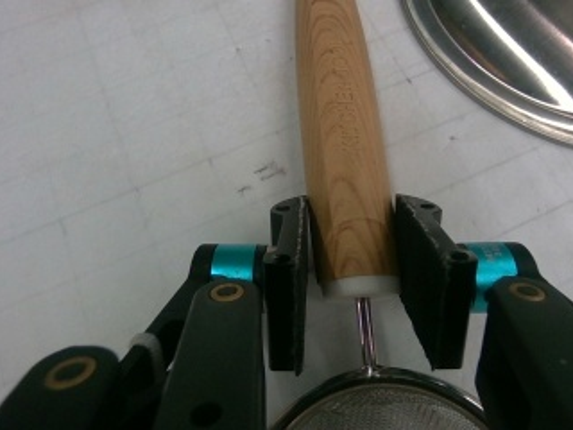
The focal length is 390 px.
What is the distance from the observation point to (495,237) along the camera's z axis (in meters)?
0.110

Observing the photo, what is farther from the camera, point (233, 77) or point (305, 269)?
point (233, 77)

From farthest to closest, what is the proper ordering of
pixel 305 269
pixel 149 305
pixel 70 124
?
1. pixel 70 124
2. pixel 149 305
3. pixel 305 269

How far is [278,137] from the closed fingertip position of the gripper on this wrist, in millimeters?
39

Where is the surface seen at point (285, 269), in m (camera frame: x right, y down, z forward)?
(0.000, 0.009, 0.065)

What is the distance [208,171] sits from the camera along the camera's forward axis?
0.123 metres

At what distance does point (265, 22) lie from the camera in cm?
14.0

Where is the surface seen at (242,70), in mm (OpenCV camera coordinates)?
(-15, -49, 134)

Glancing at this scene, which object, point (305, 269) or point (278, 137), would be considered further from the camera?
point (278, 137)

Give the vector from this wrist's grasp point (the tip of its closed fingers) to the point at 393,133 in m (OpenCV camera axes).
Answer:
(0.018, -0.032, 0.011)

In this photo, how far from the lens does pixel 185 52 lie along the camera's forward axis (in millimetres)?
138

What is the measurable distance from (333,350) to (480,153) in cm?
7.5

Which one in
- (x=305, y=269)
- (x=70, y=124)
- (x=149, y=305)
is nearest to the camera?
(x=305, y=269)

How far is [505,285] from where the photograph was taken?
6.3 centimetres

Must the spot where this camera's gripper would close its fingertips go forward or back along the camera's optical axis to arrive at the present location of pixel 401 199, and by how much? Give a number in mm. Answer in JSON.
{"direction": "back", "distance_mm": 24}

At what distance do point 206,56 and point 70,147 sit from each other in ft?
0.178

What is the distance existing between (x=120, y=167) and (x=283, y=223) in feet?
0.227

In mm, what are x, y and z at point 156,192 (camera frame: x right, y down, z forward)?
(-40, -7, 122)

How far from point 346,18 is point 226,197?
0.218ft

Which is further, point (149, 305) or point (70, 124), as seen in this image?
point (70, 124)

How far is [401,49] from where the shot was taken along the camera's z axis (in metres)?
0.132

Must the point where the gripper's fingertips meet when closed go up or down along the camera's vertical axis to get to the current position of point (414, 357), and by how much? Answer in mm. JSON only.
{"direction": "down", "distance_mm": 32}

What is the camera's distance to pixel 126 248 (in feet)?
0.386

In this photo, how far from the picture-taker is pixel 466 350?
9.1cm

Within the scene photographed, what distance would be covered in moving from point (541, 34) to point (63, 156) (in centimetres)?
16.0

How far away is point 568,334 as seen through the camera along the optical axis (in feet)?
0.171

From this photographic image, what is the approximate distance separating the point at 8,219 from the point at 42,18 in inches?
3.04
